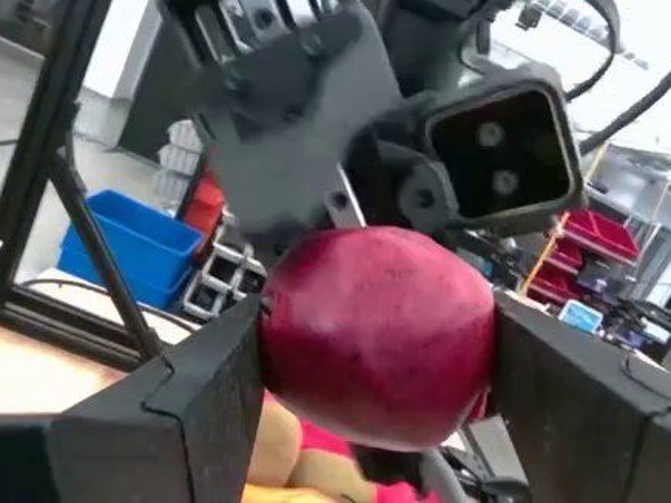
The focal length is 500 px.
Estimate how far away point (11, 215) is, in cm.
58.4
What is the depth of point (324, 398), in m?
0.091
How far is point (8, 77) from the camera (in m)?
5.277
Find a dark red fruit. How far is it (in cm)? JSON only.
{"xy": [377, 324], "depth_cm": 8.9}
